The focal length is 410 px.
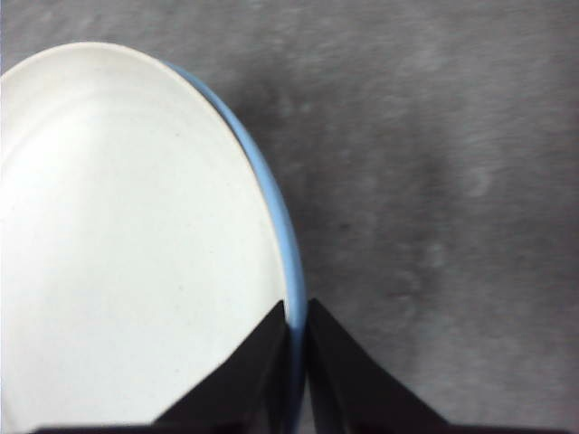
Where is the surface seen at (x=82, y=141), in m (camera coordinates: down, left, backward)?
(-0.030, 0.086, -0.165)

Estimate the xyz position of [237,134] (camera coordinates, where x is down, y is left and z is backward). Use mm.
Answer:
(-24, 18, -121)

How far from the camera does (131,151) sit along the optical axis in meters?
0.154

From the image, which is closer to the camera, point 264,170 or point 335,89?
point 264,170

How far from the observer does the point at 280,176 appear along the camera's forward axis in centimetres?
24.7

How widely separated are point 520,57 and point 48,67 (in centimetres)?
22.0

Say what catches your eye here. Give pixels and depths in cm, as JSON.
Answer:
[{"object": "white plate", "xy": [128, 245], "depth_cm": 15.4}, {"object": "blue plate", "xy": [281, 227], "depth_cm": 11.5}, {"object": "desk", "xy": [434, 181], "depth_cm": 21.3}]

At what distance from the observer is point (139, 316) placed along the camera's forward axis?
15.0cm

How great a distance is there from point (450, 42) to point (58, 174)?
21.1 cm

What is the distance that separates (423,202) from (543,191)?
0.054 meters

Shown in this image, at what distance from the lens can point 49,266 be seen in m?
0.172

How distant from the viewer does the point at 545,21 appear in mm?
214

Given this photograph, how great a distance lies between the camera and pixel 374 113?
0.236 m

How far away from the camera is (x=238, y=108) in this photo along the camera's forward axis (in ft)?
0.900

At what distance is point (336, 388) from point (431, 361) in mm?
133

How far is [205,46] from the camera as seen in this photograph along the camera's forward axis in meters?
0.300

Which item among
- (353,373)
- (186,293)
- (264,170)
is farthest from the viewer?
(186,293)

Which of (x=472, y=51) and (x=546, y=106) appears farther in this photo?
(x=472, y=51)
